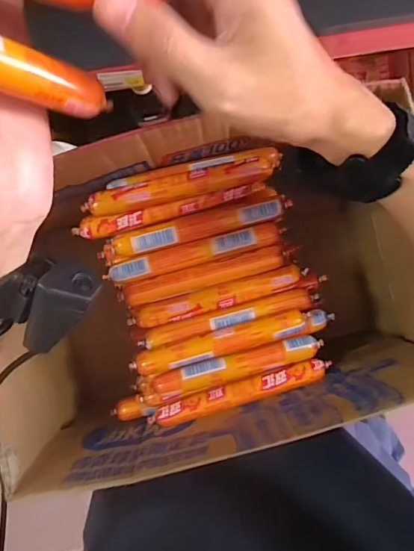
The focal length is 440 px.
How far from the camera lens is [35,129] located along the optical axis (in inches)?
8.68

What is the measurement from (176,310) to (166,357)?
42mm

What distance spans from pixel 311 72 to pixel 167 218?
0.201m

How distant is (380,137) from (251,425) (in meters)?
0.234

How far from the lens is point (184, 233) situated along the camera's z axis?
38.4 cm

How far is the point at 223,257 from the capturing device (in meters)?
0.388

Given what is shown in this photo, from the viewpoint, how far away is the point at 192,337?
0.387 metres

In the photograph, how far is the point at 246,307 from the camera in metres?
0.393

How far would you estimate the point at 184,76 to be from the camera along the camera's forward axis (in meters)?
0.196

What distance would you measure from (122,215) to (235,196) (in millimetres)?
101

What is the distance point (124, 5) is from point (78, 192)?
213 millimetres

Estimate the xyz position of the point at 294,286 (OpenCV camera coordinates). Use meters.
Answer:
(0.080, 0.010, 0.399)

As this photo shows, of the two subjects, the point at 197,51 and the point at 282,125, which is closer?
the point at 197,51

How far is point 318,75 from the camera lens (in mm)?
216

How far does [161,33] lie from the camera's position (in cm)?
18.9

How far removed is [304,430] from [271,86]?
24.6cm

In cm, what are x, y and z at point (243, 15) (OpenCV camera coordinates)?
(1.6, -11.3, 19.0)

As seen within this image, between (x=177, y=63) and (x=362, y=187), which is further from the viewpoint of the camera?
(x=362, y=187)

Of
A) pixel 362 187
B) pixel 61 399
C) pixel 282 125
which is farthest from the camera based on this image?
pixel 61 399

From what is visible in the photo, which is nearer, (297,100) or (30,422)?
(297,100)

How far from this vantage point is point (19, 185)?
21.5 centimetres

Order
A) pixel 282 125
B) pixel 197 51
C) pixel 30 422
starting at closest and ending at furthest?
pixel 197 51, pixel 282 125, pixel 30 422

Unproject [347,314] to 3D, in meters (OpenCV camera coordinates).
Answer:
(0.178, 0.050, 0.558)
